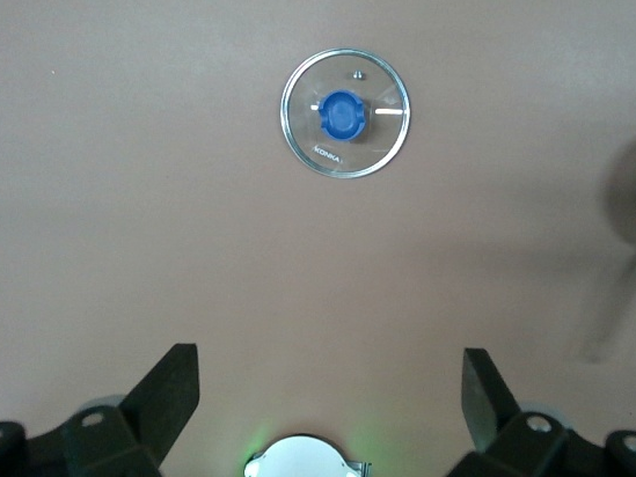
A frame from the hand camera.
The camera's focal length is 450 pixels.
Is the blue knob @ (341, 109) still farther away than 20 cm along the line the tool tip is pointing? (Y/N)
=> Y
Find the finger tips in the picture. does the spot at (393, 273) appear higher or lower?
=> higher
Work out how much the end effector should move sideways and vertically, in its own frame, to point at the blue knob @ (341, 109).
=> left 1.3 cm, up 14.4 cm
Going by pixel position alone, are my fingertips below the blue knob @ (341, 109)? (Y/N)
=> Y
